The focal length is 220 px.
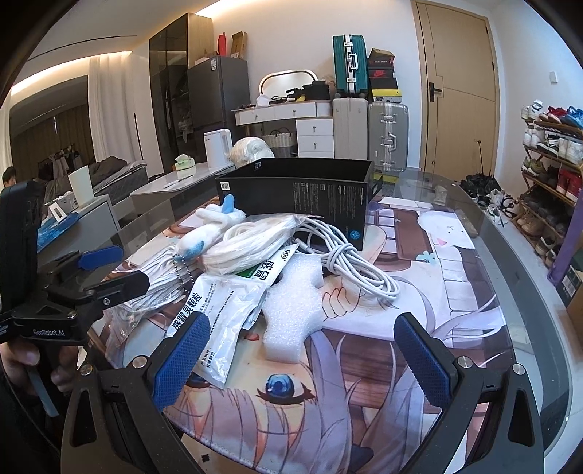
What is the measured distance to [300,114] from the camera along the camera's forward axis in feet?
5.690

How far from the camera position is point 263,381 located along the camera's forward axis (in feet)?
0.395

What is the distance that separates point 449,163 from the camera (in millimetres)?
1886

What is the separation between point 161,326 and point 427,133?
2.537 metres

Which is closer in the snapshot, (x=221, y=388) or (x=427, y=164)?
(x=221, y=388)

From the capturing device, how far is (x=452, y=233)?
255 mm

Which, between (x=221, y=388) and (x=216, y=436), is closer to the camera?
(x=216, y=436)

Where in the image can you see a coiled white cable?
(353, 266)

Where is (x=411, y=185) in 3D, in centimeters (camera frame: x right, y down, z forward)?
(24.4, -15.0, 44.1)

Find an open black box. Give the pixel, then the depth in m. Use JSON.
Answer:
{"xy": [302, 201], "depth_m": 0.224}

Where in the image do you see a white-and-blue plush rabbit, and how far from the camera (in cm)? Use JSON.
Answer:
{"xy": [215, 222], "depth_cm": 20.2}

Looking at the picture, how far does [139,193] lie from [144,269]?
3.970 feet

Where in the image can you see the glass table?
[510,292]

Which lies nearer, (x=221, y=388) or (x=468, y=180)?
(x=221, y=388)

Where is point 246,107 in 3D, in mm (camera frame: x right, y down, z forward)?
(-562, -1465, 1863)

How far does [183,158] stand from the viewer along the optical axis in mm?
1313

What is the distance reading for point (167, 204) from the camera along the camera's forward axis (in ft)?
1.444

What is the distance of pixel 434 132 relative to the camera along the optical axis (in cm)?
177.3

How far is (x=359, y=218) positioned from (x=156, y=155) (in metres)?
3.405

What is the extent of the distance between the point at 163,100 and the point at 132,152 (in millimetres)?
1114

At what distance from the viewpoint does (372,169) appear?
25.3 cm
